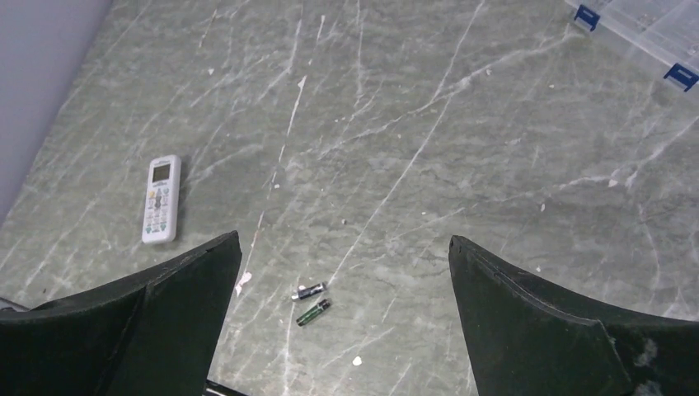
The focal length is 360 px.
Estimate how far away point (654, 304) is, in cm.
33.6
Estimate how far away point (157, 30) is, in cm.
66.7
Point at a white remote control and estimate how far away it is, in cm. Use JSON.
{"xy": [163, 171], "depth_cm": 52.6}
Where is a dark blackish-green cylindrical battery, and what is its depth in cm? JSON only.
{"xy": [311, 313], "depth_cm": 41.5}
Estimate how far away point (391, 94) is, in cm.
48.5
